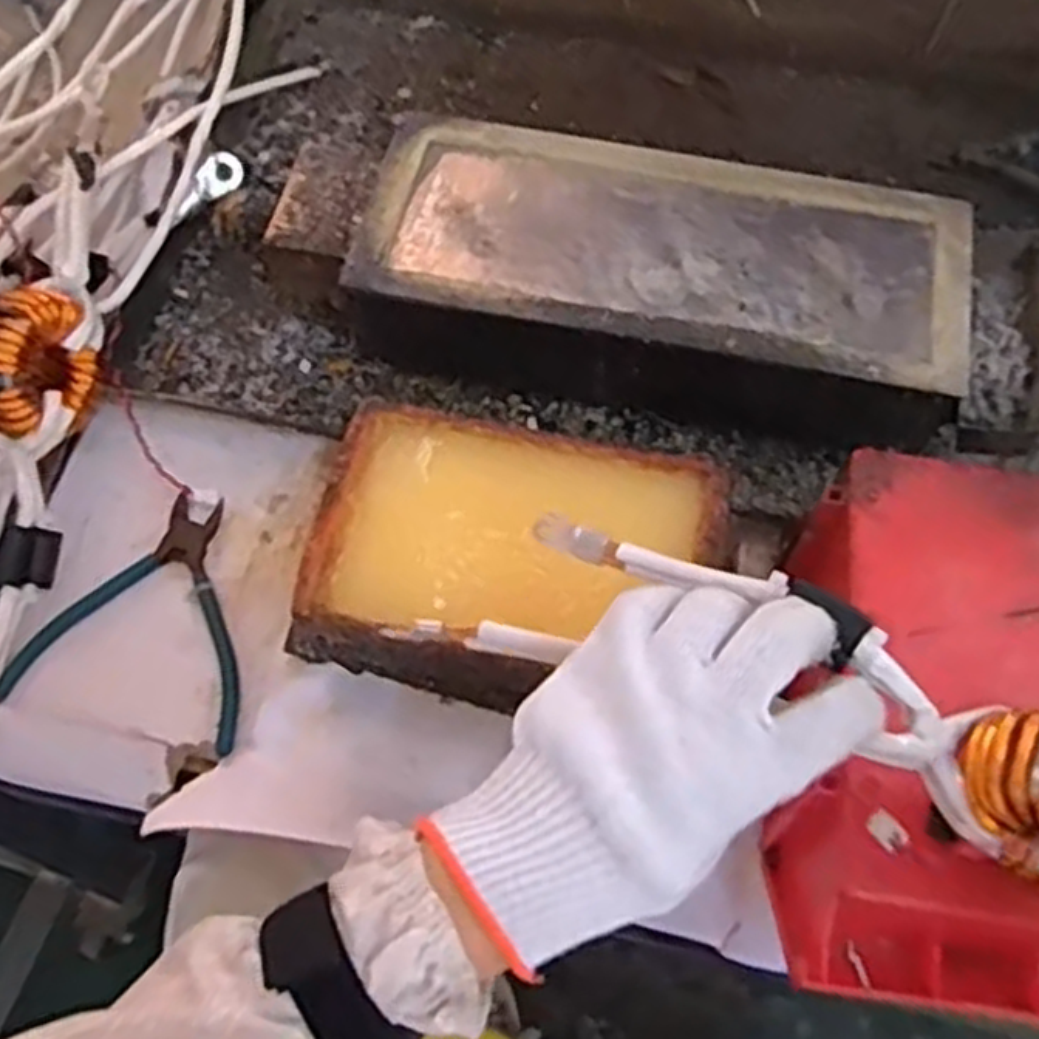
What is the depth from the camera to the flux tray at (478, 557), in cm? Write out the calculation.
Edge pixels: (326, 486), (734, 560)
True span across the view ≈ 21.7 cm
Apparent span = √((734 − 326)² + (560 − 486)²) = 415 px
Focal length ≈ 1060 px
Depth = focal length × true span ÷ apparent span = 1060 × 21.7 ÷ 415 = 55.4 cm
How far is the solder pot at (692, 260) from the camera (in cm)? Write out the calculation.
Edge pixels: (354, 233), (971, 333)
True span across the view ≈ 37.1 cm
Apparent span = √((971 − 354)² + (333 − 233)²) = 625 px
Depth = focal length × true span ÷ apparent span = 1060 × 37.1 ÷ 625 = 62.9 cm
